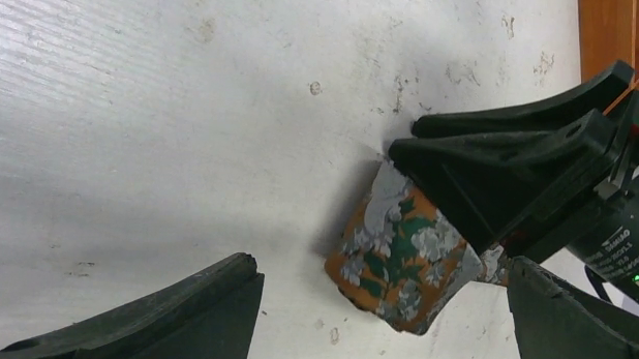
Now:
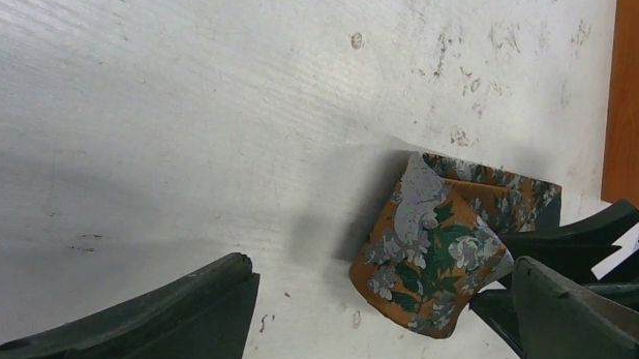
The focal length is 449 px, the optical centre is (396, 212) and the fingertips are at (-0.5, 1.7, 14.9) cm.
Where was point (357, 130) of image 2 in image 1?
[321, 165]
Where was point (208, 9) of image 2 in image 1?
[179, 74]
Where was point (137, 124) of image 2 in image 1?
[122, 169]
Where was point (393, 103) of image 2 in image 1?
[355, 139]
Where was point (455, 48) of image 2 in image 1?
[412, 87]
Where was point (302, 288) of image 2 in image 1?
[278, 307]
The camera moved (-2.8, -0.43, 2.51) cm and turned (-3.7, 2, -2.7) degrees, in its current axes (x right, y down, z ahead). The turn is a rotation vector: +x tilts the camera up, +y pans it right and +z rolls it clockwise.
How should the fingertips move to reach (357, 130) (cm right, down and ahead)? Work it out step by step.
In image 1: (321, 165)
Lens distortion: small
Without the rotation = (321, 165) rotated by (3.7, -2, 2.7) degrees = (307, 131)
Shift in x = 307 − 357 = -50 px
Pixels from centre = 307 − 396 = -89 px
Depth = (focal length × move right − pixels from centre × move ahead) / shift = (449 × (-2.8) − (-89) × 2.51) / (-50) = (-1257.2 − (-223.39)) / (-50) = -1033.81 / (-50) = 20.7 cm
Right of the camera = (x − centre x) × depth / focal length = (357 − 396) × 20.7 / 449 = -1.8 cm
Down from the camera = (y − centre y) × depth / focal length = (130 − 212) × 20.7 / 449 = -3.8 cm
From the fingertips = (right, down, depth) − fingertips = (-1.8, -3.8, 20.7) − (-0.5, 1.7, 14.9) = (-1.3, -5.5, 5.8) cm
Would the fingertips close on that exact spot? no
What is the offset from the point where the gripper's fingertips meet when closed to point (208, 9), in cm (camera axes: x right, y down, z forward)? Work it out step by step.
In image 1: (179, 74)
Lens distortion: small
Without the rotation = (179, 74) rotated by (3.7, -2, 2.7) degrees = (162, 28)
Shift in x = 162 − 208 = -46 px
Pixels from centre = 162 − 396 = -234 px
Depth = (focal length × move right − pixels from centre × move ahead) / shift = (449 × (-2.8) − (-234) × 2.51) / (-46) = (-1257.2 − (-587.34)) / (-46) = -669.86 / (-46) = 14.6 cm
Right of the camera = (x − centre x) × depth / focal length = (208 − 396) × 14.6 / 449 = -6.1 cm
Down from the camera = (y − centre y) × depth / focal length = (9 − 212) × 14.6 / 449 = -6.6 cm
From the fingertips = (right, down, depth) − fingertips = (-6.1, -6.6, 14.6) − (-0.5, 1.7, 14.9) = (-5.6, -8.3, -0.3) cm
Would the fingertips close on that exact spot? no
